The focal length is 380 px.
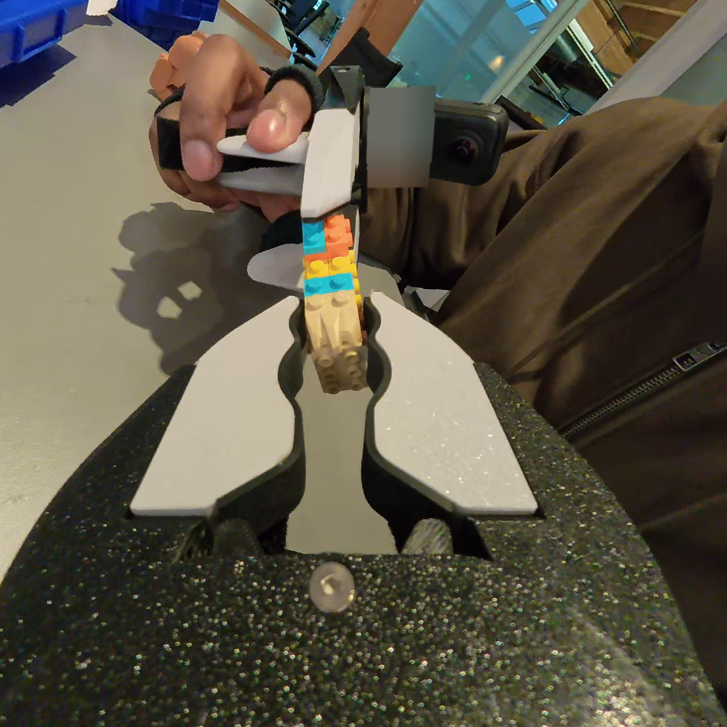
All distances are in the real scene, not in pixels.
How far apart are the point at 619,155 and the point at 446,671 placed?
0.401 meters

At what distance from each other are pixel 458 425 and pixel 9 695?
0.240 feet

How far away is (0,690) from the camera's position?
4.5 centimetres

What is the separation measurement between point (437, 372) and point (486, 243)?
355 mm

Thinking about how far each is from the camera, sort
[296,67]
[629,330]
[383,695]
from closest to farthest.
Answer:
[383,695]
[296,67]
[629,330]

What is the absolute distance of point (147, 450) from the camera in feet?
0.236

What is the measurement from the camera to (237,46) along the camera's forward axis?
0.150 m

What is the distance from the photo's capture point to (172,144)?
0.168 metres

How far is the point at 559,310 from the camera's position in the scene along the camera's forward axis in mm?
324

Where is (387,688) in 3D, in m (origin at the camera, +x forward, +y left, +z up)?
(0.046, -0.002, -0.035)

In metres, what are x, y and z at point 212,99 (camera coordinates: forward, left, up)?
(0.145, 0.064, 0.112)

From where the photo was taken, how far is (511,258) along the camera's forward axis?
37.0 cm

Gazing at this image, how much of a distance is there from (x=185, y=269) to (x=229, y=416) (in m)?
0.198

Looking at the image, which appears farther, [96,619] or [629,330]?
[629,330]

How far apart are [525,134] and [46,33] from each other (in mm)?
429

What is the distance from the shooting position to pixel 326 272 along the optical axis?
0.399ft

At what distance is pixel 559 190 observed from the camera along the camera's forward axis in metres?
0.341

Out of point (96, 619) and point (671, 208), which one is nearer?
point (96, 619)

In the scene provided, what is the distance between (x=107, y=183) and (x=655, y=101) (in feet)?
1.500

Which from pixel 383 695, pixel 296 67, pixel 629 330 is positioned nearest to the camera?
pixel 383 695

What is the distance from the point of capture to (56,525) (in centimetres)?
6.0

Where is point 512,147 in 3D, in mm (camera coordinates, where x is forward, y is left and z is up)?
(396, -156, 232)
